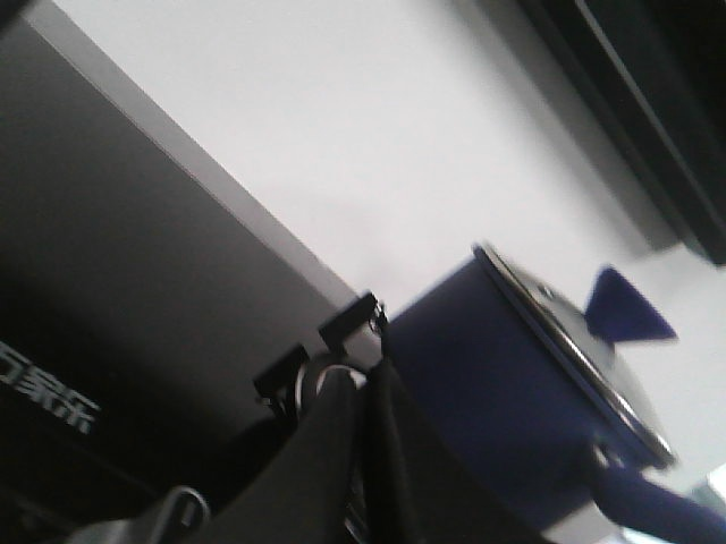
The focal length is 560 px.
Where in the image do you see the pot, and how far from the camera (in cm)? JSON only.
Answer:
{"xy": [488, 391], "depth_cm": 28.2}

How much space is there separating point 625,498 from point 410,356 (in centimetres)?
12.4

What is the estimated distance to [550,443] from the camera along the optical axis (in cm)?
26.8

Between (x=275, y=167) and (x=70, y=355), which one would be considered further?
(x=275, y=167)

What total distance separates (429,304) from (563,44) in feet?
0.886

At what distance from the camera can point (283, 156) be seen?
54.9 centimetres

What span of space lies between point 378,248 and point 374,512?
0.521 metres

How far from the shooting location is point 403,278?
0.623 m

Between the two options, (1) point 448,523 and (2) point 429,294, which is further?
(2) point 429,294

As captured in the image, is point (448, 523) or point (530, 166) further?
point (530, 166)

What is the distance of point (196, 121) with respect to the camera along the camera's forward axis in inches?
20.69

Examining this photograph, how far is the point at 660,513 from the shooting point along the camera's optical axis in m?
0.227

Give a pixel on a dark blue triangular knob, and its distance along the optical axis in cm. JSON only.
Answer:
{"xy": [626, 309], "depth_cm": 32.5}

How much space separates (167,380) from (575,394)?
0.197m

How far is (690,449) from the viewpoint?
798 millimetres

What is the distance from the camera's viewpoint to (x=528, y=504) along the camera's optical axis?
277 mm

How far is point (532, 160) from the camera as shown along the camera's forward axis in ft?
1.894

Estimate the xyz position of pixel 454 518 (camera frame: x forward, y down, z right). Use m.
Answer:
(0.068, 0.033, 0.011)

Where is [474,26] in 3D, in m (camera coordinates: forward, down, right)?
(0.516, -0.204, 0.102)
